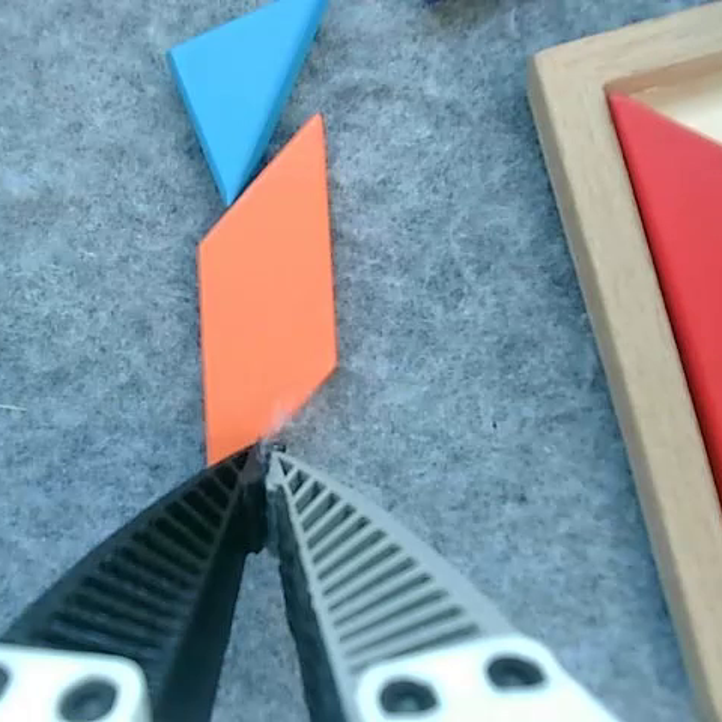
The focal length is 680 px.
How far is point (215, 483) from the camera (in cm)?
10.9
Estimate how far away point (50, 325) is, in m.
0.14
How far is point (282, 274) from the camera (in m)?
0.12
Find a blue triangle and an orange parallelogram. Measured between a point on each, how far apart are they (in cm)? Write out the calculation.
Blue triangle: pixel (245, 74), depth: about 12.9 cm
Orange parallelogram: pixel (266, 295), depth: about 12.4 cm
Offset across the image: about 4.2 cm
Depth offset = 12.9 - 12.4 = 0.5 cm
Distance = sqrt(offset across the image^2 + depth offset^2) = sqrt(4.2^2 + 0.5^2) = 4.2 cm
